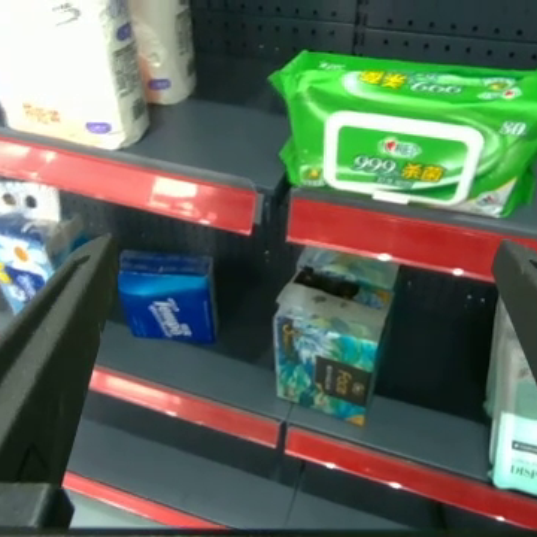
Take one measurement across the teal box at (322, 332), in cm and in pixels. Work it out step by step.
Actual size ≈ 13.0 cm
Opposite edges: (273, 321), (377, 345)
Apparent size = sqrt((377 - 273)^2 + (345 - 321)^2) = 107 px
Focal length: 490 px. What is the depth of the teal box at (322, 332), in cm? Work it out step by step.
Distance = focal length * actual size / apparent size = 490 * 13.0 / 107 = 59.5 cm
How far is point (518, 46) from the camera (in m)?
0.561
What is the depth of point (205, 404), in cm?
72.8
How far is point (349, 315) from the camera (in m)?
0.594
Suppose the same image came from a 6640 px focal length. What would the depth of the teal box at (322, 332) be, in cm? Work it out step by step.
Distance = focal length * actual size / apparent size = 6640 * 13.0 / 107 = 806.7 cm
